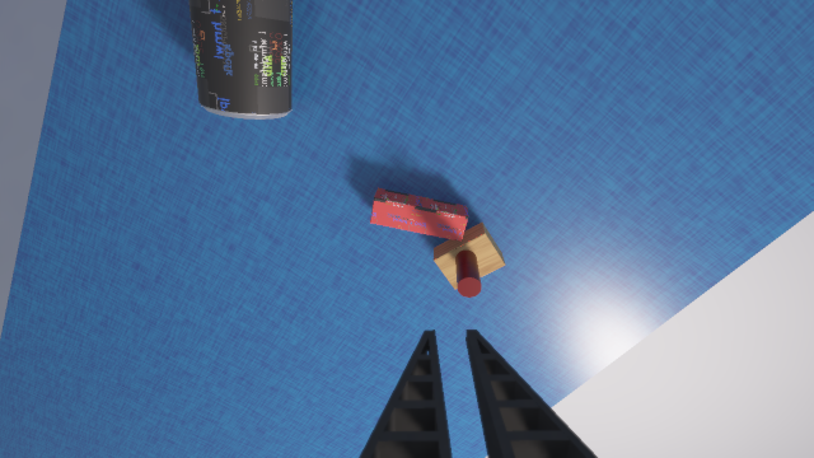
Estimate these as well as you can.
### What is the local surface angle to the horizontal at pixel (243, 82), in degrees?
22

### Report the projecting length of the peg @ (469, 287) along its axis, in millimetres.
51

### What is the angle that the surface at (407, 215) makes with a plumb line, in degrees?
90

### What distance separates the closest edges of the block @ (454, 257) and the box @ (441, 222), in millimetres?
5

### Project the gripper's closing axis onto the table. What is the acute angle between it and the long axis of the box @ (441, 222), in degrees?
11

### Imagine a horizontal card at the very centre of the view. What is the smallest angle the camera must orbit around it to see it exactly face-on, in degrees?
27

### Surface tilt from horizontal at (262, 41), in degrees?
46

